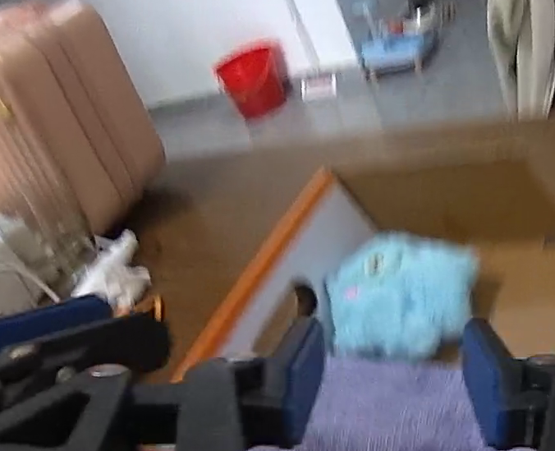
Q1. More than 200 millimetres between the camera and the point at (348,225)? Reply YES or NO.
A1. YES

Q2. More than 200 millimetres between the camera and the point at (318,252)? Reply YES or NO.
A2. YES

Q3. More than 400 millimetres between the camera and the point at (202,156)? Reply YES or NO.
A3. YES

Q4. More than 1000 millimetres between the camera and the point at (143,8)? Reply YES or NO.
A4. YES

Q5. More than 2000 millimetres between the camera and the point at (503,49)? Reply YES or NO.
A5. NO

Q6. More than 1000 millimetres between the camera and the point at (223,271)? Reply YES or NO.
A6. NO

